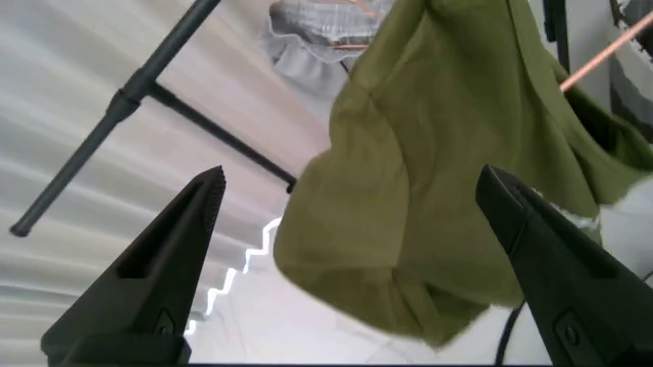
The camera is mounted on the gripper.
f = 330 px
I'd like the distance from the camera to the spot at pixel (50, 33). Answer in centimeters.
90.5 centimeters
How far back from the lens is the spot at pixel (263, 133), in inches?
56.8 inches
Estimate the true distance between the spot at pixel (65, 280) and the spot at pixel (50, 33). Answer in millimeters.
1010 millimeters
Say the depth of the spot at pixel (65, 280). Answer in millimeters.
1383 millimeters
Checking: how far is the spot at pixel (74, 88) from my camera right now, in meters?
1.013 meters
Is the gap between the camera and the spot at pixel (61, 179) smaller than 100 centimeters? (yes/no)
yes
